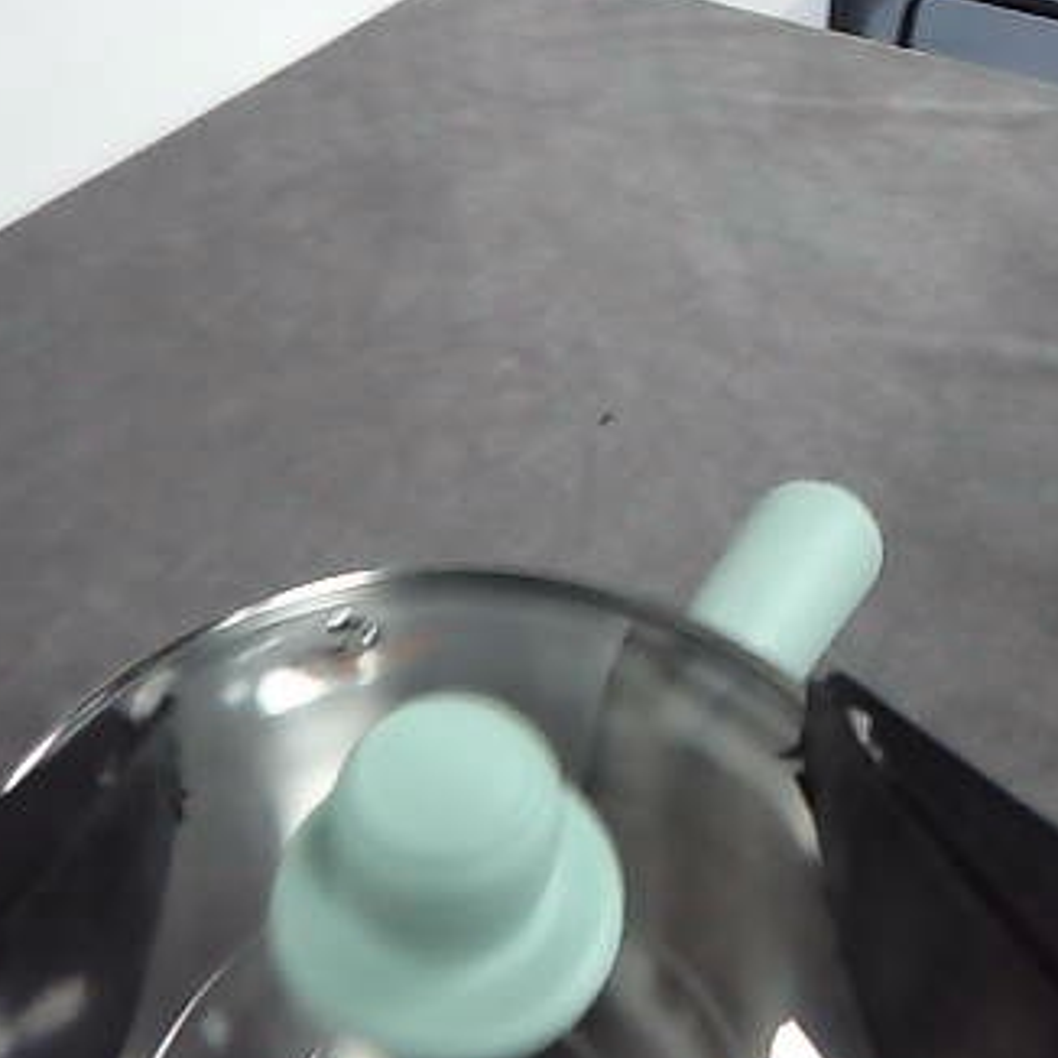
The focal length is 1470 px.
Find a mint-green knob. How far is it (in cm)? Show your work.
Location: (449, 894)
Edges: (361, 1036), (554, 758)
Span in the image = √((554 − 361)² + (1036 − 758)²) = 338 px
True span ≈ 4.4 cm
Depth = focal length × true span / span in the image = 1470 × 4.4 / 338 = 19.1 cm
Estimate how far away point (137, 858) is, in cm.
11.0
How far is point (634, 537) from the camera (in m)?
0.505
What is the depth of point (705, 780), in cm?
25.6
